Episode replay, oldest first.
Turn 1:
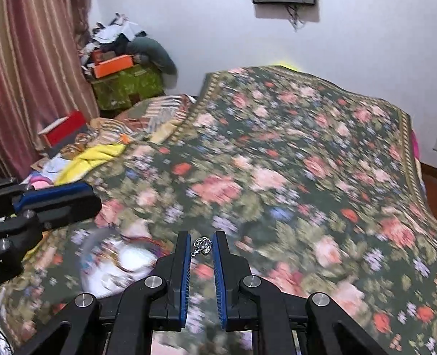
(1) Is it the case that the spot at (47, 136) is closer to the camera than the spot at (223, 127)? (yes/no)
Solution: no
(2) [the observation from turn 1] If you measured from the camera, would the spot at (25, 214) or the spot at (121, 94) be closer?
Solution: the spot at (25, 214)
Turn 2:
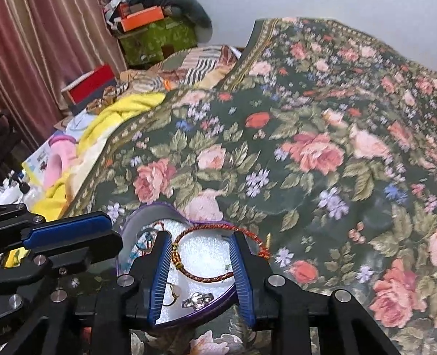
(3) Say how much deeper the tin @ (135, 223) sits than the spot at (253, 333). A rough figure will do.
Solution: roughly 4 centimeters
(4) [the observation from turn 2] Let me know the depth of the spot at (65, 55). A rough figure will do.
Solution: roughly 120 centimeters
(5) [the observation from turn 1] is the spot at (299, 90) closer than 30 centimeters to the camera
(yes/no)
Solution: no
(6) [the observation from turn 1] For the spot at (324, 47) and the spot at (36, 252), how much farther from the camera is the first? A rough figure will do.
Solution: roughly 82 centimeters
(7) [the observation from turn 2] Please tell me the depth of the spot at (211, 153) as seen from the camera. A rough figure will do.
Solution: roughly 24 centimeters
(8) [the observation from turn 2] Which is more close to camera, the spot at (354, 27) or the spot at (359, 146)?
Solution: the spot at (359, 146)
